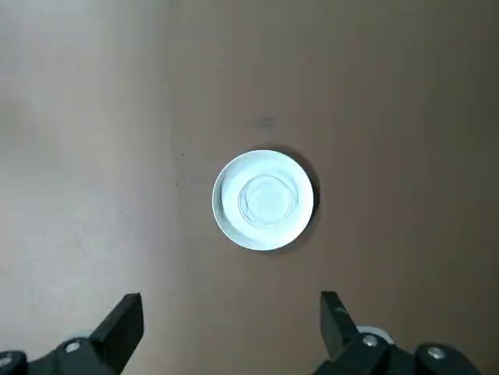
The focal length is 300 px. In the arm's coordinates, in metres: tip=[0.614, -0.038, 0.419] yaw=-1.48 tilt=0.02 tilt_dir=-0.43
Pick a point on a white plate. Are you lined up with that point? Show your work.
White plate: pixel (262, 199)
Where the gripper would land: (244, 197)
Gap right in the picture ≈ 0.034 m
Gap up in the picture ≈ -0.004 m
Picture right, in the arm's axes = (cos(yaw), sin(yaw)) = (cos(-1.48), sin(-1.48)) = (0.091, -0.996)
Picture up, in the arm's axes = (-sin(yaw), cos(yaw)) = (0.996, 0.091)
Move = gap right × picture right + gap up × picture up = 0.034 × (0.091, -0.996) + (-0.004) × (0.996, 0.091) = (-0.001, -0.034) m
New position = tip + move = (0.614, -0.038) + (-0.001, -0.034) = (0.613, -0.072) m
Length of the move = √((-0.001)² + (-0.034)²) = 0.034 m
Lined up (within 0.02 m)? 0.034 ≥ 0.02, so no
